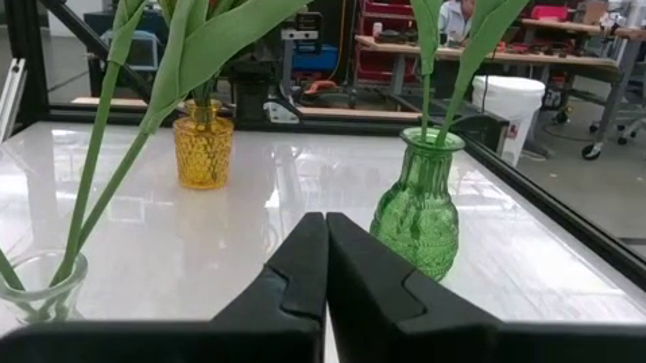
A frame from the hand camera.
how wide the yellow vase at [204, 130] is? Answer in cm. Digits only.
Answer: 6.6
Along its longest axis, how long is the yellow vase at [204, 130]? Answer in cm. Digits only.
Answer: 9.7
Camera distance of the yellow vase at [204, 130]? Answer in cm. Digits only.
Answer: 50.9
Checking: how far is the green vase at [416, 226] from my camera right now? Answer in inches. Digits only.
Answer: 13.9
